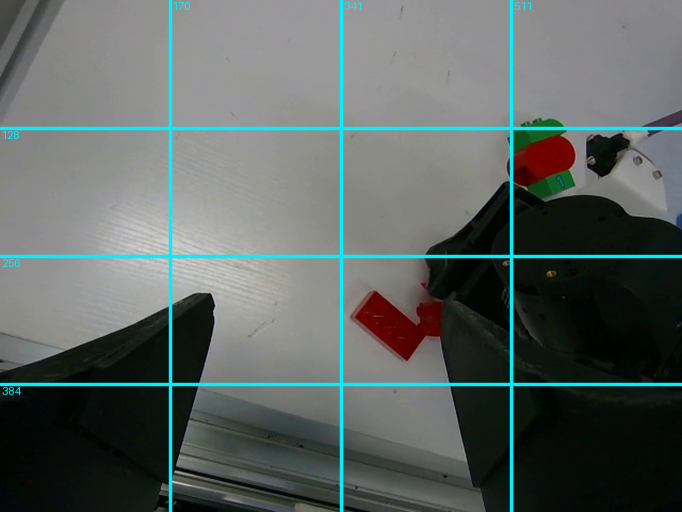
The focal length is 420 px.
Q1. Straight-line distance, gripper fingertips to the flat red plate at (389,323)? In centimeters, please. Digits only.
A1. 24.2

